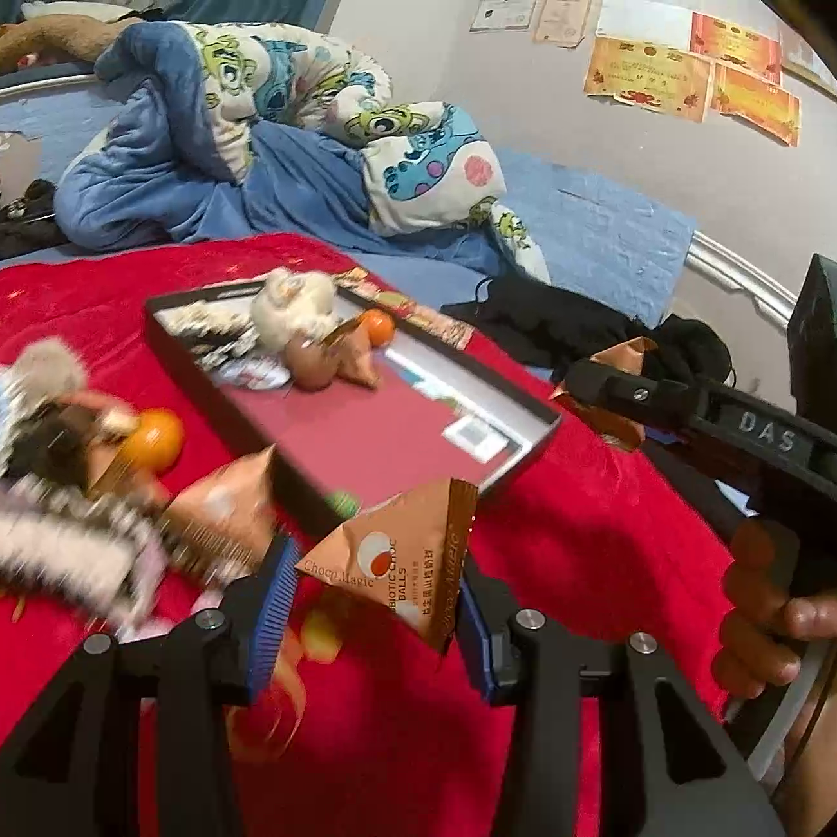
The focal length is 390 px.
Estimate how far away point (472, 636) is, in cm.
7.8
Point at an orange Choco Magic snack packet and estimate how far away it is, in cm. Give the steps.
Location: (400, 553)
Opposite edges: (374, 601), (445, 479)
Span in pixels = sqrt((445 - 374)**2 + (601 - 479)**2) = 141 px
Real span ~ 3.7 cm
Distance = focal length * real span / span in pixels = 390 * 3.7 / 141 = 10.2 cm
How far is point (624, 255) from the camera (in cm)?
73.1
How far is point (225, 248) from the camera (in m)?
0.577
